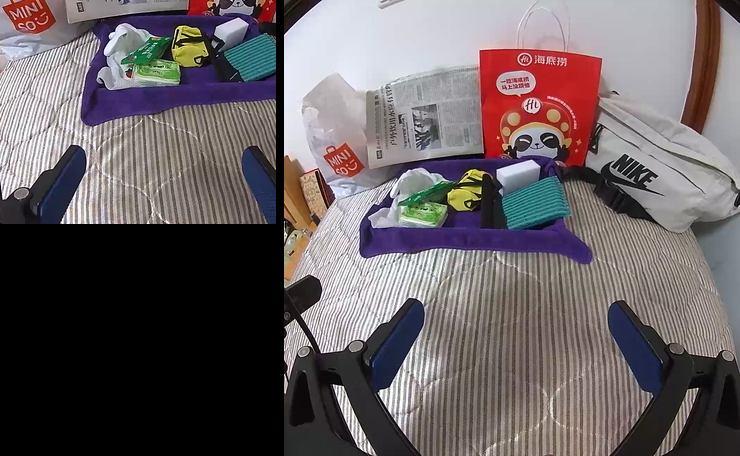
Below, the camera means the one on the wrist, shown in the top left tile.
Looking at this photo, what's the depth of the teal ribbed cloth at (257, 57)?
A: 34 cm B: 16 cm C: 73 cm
A
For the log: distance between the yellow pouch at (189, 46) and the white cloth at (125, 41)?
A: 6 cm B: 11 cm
B
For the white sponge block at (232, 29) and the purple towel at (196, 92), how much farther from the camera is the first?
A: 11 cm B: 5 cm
B
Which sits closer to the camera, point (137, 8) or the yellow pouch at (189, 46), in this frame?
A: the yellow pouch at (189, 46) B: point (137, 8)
A
